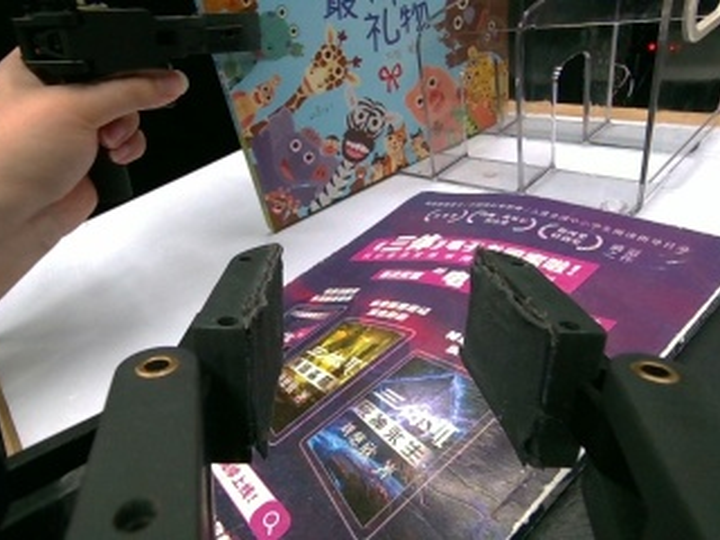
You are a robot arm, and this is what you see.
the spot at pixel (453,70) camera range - 370 millimeters.
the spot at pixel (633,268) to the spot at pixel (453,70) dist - 227 millimeters.
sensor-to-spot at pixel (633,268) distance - 205 millimeters.
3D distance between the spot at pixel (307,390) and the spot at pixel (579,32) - 326 millimeters.
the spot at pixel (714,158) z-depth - 355 millimeters.
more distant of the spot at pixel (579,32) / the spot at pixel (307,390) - The spot at pixel (579,32).
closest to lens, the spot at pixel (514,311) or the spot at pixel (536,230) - The spot at pixel (514,311).
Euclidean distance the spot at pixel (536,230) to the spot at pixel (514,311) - 166 millimeters.
